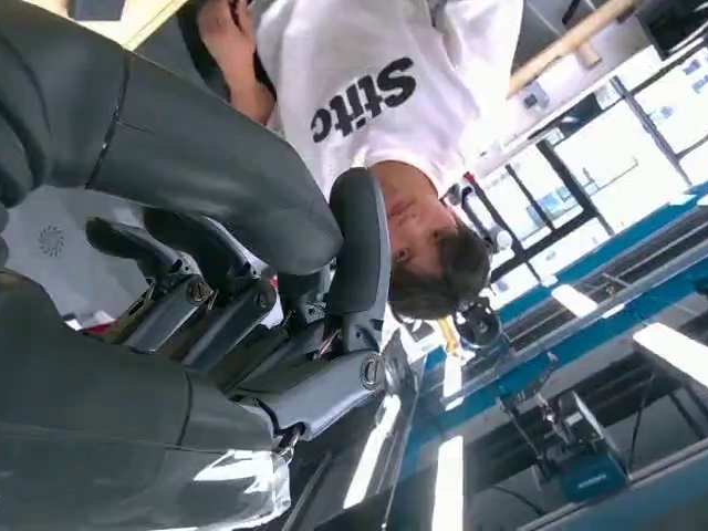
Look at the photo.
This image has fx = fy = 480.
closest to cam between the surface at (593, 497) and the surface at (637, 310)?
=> surface at (593, 497)
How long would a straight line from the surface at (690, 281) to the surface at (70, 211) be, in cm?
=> 435
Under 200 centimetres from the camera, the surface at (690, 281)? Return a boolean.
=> false
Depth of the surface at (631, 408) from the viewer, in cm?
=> 322
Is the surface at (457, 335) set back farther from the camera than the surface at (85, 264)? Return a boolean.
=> true
